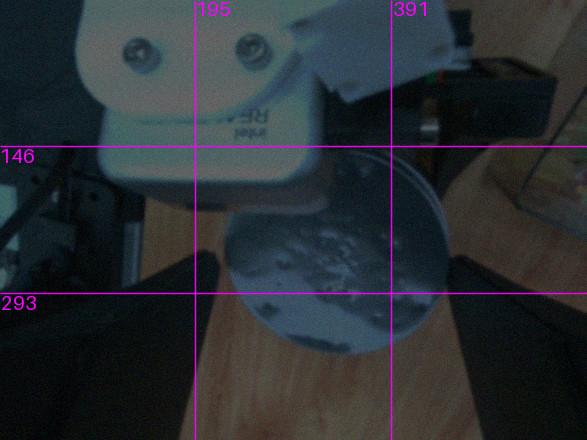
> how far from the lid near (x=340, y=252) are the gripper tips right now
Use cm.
0.9 cm
